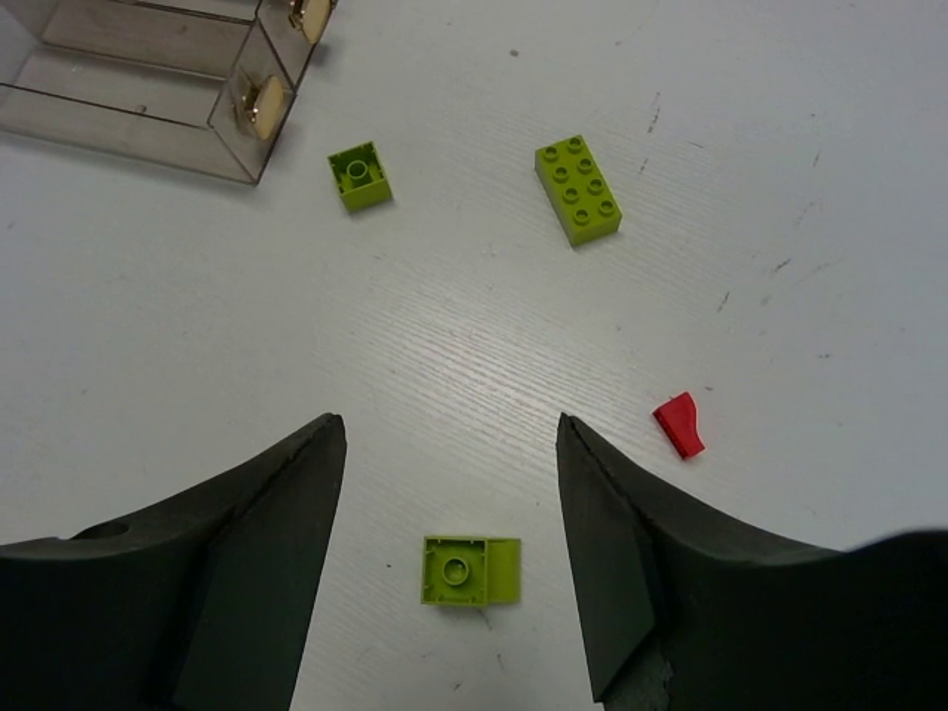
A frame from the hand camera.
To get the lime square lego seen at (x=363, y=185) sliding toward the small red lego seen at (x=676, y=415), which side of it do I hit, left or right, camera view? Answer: left
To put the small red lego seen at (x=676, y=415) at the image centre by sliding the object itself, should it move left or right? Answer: left
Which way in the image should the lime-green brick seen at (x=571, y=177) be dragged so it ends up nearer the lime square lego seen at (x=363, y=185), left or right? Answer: left
